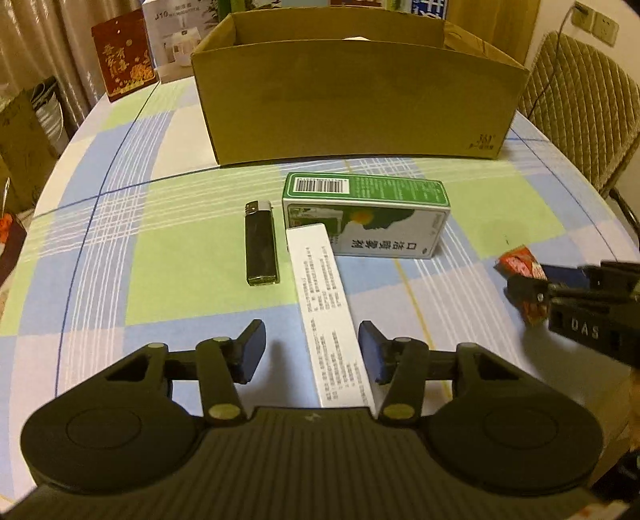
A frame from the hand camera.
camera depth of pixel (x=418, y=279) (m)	0.221
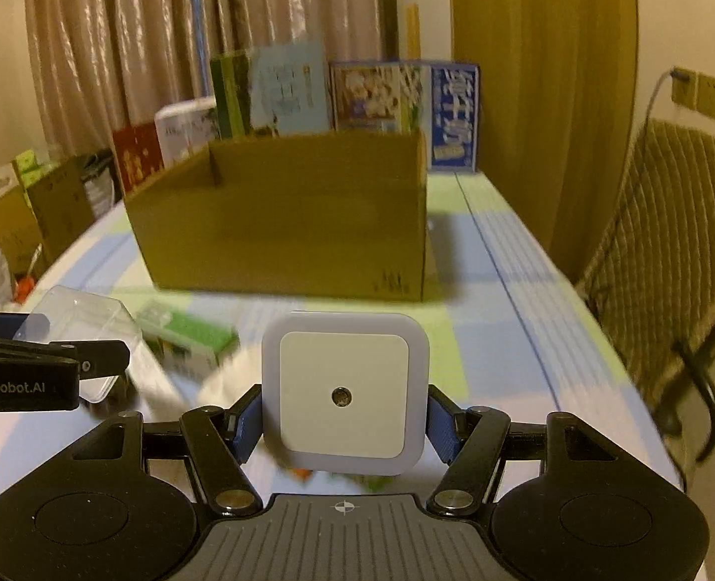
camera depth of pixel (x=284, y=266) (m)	0.387
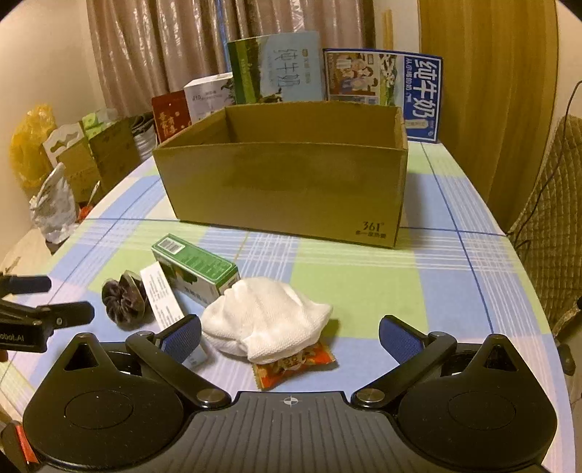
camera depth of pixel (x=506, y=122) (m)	0.562
